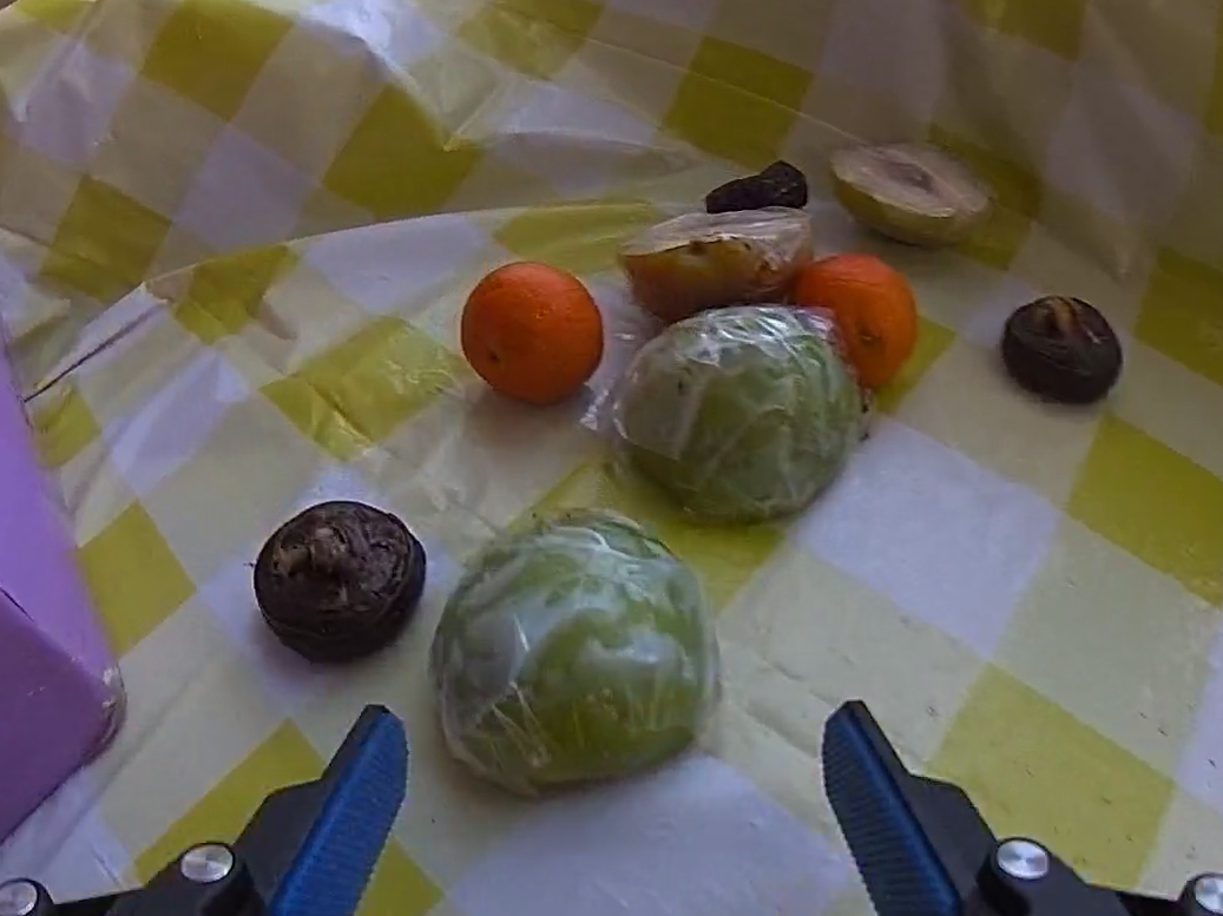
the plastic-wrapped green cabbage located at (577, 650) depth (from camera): 124mm
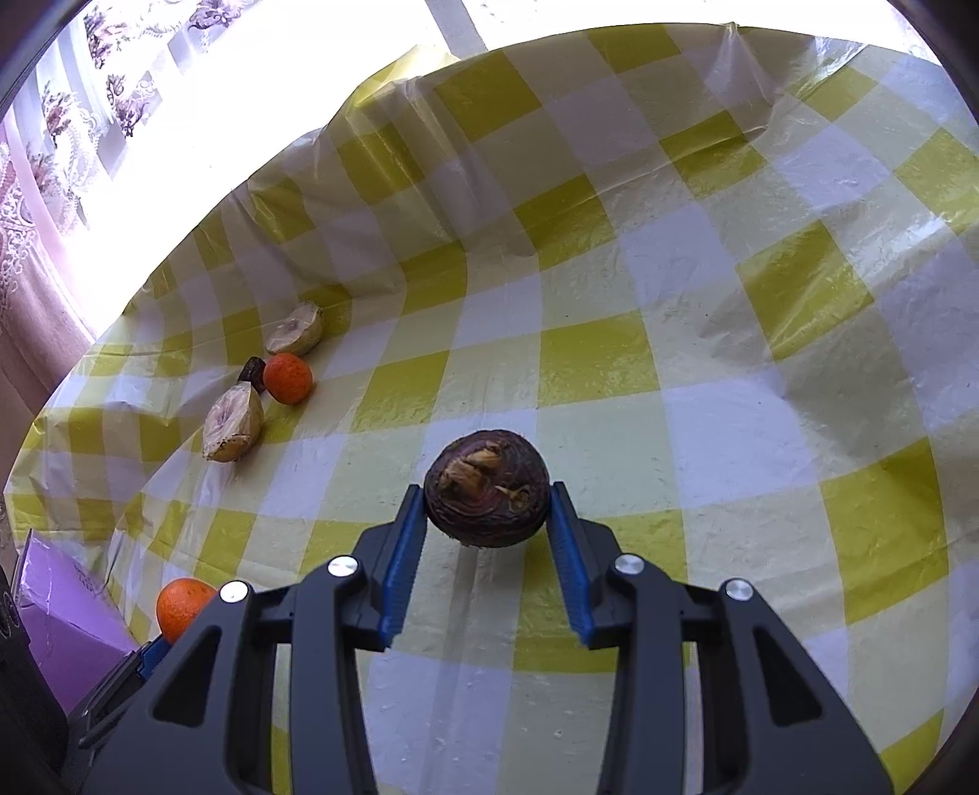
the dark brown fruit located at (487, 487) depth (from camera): 110mm
